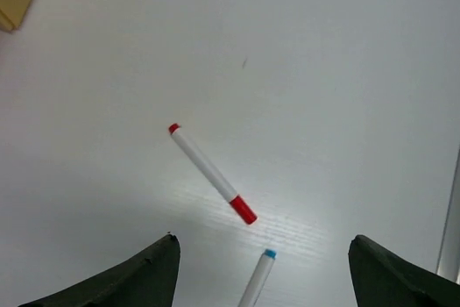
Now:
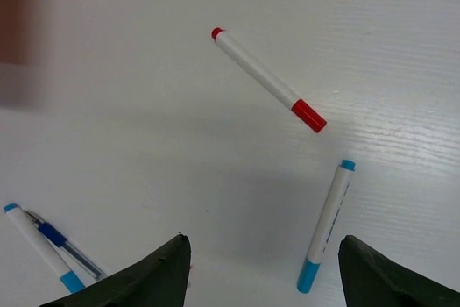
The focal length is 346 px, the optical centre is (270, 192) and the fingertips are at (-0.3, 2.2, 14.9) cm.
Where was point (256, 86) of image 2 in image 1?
[201, 178]
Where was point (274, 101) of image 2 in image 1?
[215, 194]
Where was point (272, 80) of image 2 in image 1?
[217, 176]
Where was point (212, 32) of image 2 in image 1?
[170, 127]
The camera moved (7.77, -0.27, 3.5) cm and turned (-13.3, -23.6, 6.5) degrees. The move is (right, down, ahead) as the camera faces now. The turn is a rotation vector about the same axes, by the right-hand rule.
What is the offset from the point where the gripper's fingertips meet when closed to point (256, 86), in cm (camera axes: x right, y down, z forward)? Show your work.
Match in image 1: (201, 178)
Lens distortion: small
Corrected for the turn = (201, 178) rotated by (13.3, 23.6, -6.5) degrees = (340, 94)
Disparity in x = 340 - 256 = 84 px
Pixels from centre = 340 - 270 = 70 px
Depth = (focal length * move right - pixels from centre * move ahead) / disparity = (346 * 7.77 - 70 * 3.5) / 84 = (2688.42 - 245) / 84 = 2443.42 / 84 = 29.1 cm
Right of the camera = (x - centre x) * depth / focal length = (256 - 270) * 29.1 / 346 = -1.2 cm
Down from the camera = (y - centre y) * depth / focal length = (86 - 192) * 29.1 / 346 = -8.9 cm
From the fingertips = (right, down, depth) - fingertips = (-1.2, -8.9, 29.1) - (-0.3, 2.2, 14.9) = (-0.9, -11.1, 14.2) cm
Between the fingers? no
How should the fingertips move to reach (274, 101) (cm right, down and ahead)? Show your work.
Match in image 1: (215, 194)
Lens distortion: small
Corrected for the turn = (215, 194) rotated by (13.3, 23.6, -6.5) degrees = (356, 109)
Disparity in x = 356 - 274 = 82 px
Pixels from centre = 356 - 270 = 86 px
Depth = (focal length * move right - pixels from centre * move ahead) / disparity = (346 * 7.77 - 86 * 3.5) / 82 = (2688.42 - 301) / 82 = 2387.42 / 82 = 29.1 cm
Right of the camera = (x - centre x) * depth / focal length = (274 - 270) * 29.1 / 346 = 0.3 cm
Down from the camera = (y - centre y) * depth / focal length = (101 - 192) * 29.1 / 346 = -7.7 cm
From the fingertips = (right, down, depth) - fingertips = (0.3, -7.7, 29.1) - (-0.3, 2.2, 14.9) = (0.6, -9.9, 14.2) cm
Between the fingers? no
